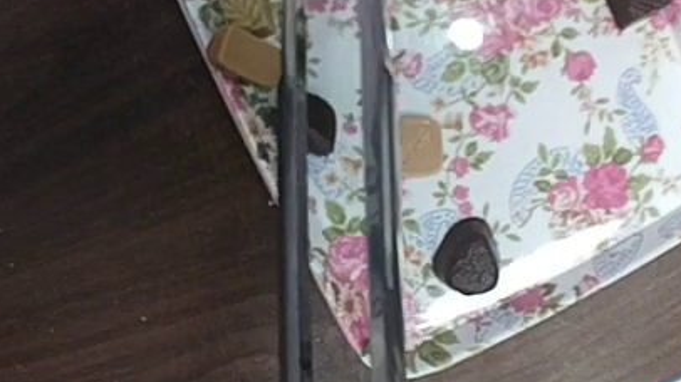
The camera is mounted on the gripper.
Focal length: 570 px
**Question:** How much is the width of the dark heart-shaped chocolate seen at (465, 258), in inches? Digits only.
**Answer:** 1.1

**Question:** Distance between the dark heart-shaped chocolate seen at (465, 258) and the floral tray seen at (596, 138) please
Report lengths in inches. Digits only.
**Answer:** 3.3

